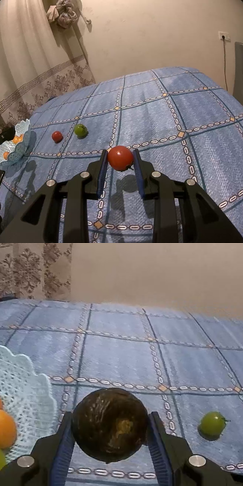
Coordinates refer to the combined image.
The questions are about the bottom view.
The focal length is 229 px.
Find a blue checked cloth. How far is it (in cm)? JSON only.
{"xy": [186, 359], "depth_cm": 37.0}
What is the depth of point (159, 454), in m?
0.086
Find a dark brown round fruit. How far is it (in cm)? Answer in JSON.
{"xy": [110, 426], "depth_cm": 10.0}
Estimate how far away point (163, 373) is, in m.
0.333
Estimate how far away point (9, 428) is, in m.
0.190
